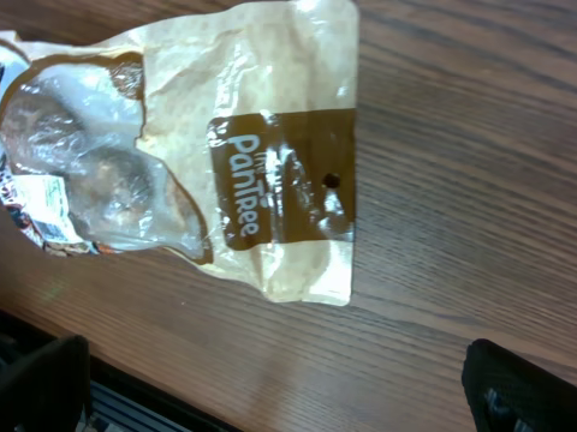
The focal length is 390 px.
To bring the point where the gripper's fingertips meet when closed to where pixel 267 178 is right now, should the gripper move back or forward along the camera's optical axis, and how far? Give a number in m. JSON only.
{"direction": "forward", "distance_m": 0.088}

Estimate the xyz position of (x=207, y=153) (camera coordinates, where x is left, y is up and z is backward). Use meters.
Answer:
(0.038, 0.029, -0.180)

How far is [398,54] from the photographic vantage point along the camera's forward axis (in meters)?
0.158

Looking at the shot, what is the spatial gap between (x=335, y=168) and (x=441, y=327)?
107mm

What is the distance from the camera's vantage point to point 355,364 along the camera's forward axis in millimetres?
249

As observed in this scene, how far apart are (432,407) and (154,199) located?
0.210 m

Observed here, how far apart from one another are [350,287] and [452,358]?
7.1 centimetres

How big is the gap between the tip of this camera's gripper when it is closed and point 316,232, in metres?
0.108

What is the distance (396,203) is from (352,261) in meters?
0.042

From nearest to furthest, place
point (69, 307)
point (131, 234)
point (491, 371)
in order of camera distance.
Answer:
1. point (491, 371)
2. point (131, 234)
3. point (69, 307)

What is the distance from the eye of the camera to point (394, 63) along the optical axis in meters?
0.160

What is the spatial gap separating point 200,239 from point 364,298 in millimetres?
98

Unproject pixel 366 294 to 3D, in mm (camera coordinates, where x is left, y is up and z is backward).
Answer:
(-43, -44, -220)

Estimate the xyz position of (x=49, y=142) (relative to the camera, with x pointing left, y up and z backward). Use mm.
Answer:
(129, 40, -205)

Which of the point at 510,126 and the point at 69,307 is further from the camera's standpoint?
the point at 69,307

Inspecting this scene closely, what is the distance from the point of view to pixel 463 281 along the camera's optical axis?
19.7 centimetres

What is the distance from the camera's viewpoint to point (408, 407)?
252 mm

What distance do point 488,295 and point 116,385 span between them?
31.9cm

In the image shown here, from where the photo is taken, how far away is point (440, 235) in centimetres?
18.9

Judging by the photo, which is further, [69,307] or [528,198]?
[69,307]

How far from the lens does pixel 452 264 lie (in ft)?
0.637

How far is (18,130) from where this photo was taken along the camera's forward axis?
0.206 meters

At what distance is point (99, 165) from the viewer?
0.684 ft

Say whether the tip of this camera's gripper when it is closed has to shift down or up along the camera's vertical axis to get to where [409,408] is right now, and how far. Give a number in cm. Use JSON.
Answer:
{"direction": "down", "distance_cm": 9.0}

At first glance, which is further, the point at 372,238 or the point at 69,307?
the point at 69,307

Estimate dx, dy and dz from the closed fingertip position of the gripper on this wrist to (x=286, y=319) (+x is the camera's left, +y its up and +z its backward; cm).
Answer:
(-0.1, -3.2, -15.6)

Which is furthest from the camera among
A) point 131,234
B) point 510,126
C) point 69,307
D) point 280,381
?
point 69,307
